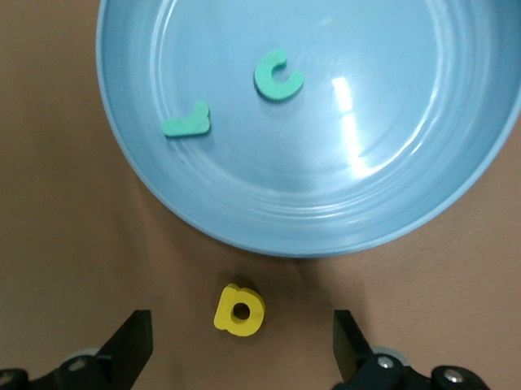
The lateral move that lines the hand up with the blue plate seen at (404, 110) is 8.1 cm to the right.
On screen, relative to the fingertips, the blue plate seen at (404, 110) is higher.
